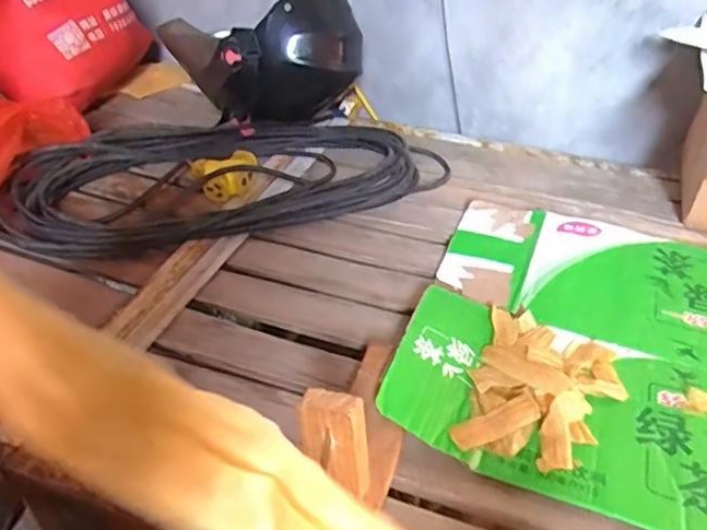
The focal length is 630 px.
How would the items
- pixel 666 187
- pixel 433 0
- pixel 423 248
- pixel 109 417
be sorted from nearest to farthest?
pixel 109 417 < pixel 423 248 < pixel 666 187 < pixel 433 0

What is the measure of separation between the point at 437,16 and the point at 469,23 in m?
0.056

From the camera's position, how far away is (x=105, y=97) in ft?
3.438

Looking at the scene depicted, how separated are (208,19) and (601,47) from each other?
64.3cm

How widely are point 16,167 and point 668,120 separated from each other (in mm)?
943

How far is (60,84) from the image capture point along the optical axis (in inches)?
39.39

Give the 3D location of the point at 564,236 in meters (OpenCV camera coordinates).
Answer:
(0.259, -0.035, 0.777)

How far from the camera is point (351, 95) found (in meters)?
1.109

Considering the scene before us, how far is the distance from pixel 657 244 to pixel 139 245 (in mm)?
640

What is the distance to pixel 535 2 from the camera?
0.994 meters

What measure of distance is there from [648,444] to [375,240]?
38.8 centimetres

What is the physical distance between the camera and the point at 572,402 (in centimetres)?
56.4

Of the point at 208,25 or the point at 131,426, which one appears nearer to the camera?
the point at 131,426

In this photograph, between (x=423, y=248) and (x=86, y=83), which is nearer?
(x=423, y=248)

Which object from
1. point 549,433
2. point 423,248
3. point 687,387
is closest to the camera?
point 549,433

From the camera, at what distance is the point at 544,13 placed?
39.18 inches

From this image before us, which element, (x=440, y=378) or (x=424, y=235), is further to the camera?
(x=424, y=235)

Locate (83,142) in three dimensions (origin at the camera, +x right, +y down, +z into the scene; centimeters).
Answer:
(-37.2, -16.9, 86.9)

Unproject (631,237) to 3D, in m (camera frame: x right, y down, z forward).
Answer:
(0.347, -0.034, 0.791)

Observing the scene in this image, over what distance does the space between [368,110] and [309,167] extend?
27.7 centimetres

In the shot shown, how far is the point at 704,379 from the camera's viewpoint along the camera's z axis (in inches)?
24.19

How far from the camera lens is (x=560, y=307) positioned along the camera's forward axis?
685 mm

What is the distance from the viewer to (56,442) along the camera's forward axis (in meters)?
0.124
